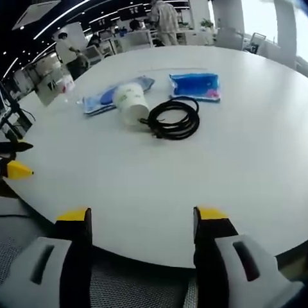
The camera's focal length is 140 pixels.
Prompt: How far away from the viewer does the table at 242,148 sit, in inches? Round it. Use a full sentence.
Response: The camera depth at the table at 242,148 is 8 inches.

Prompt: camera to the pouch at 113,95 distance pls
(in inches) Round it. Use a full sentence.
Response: Relative to the camera, the pouch at 113,95 sits at a depth of 11 inches.

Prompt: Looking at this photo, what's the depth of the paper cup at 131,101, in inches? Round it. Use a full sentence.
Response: In camera coordinates, the paper cup at 131,101 has a depth of 9 inches.

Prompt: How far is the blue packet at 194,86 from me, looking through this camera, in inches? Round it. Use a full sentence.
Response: Measured from the camera, the blue packet at 194,86 is 12 inches away.

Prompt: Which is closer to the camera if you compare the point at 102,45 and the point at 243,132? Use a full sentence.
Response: From the camera's viewpoint, the closer of the point at 102,45 and the point at 243,132 is the point at 243,132.

